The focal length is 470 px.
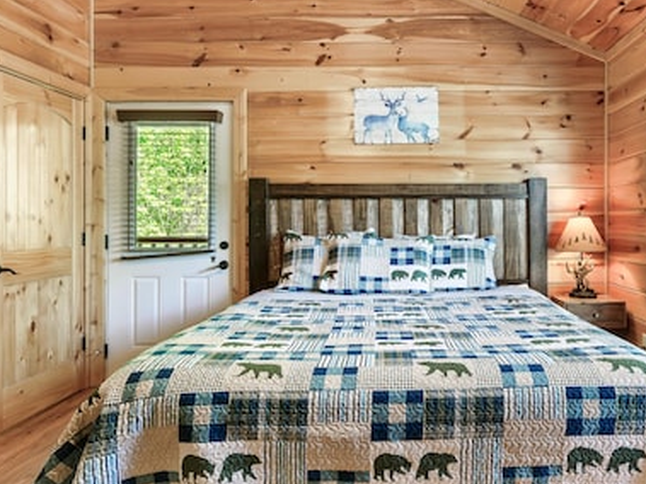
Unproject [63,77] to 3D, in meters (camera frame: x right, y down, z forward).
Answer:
(-1.63, -1.07, 3.36)

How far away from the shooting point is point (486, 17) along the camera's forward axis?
3.20 meters

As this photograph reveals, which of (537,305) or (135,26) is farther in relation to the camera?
(135,26)

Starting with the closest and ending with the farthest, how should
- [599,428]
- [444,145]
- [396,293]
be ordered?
[599,428]
[396,293]
[444,145]

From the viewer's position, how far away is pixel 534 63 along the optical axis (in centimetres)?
316

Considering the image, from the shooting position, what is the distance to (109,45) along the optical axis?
3640mm

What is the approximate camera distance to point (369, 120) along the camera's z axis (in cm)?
336

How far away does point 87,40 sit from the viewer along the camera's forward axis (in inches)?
142

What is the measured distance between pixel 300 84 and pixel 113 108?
1.36 m

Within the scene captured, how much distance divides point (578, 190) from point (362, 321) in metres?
2.15

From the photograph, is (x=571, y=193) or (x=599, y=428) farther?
(x=571, y=193)

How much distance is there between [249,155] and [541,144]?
211 cm

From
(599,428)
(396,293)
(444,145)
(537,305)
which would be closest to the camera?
(599,428)

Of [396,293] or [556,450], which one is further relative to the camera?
[396,293]

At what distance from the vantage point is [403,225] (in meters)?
3.29

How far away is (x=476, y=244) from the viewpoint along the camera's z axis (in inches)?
114

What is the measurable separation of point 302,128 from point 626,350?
103 inches

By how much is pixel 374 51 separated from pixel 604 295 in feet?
7.79

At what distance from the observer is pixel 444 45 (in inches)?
128

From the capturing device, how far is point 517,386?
50.0 inches

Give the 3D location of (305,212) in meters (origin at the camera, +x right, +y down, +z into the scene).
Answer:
(-0.09, -0.21, 3.41)

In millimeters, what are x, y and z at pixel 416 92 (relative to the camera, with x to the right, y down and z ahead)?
(684, -1067, 3292)

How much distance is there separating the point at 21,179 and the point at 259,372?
93.6 inches
